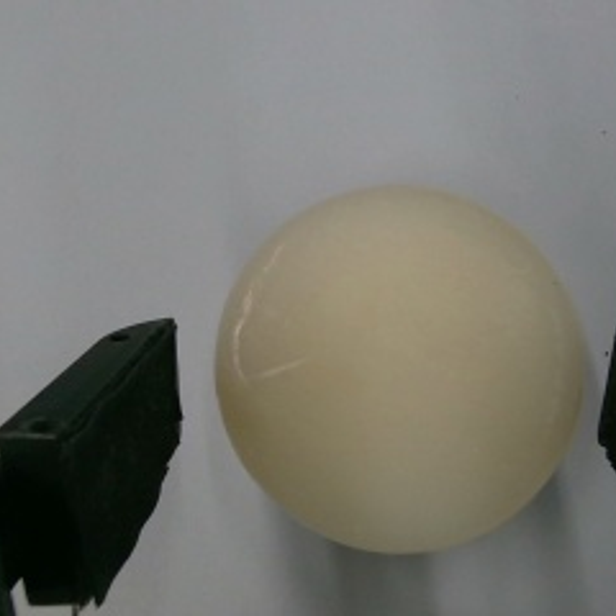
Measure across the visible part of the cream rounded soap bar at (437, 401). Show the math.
Actual span ≈ 6.2 cm
Edge pixels: (263, 249), (537, 489)
Span in the image = √((537 − 263)² + (489 − 249)²) = 364 px
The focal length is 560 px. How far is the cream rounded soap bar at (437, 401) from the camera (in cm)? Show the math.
Depth = focal length × actual span ÷ span in the image = 560 × 6.2 ÷ 364 = 9.5 cm
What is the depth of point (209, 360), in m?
0.13
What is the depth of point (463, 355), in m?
0.09
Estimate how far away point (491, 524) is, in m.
0.09
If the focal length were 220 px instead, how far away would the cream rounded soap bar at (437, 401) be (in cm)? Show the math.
Depth = focal length × actual span ÷ span in the image = 220 × 6.2 ÷ 364 = 3.7 cm
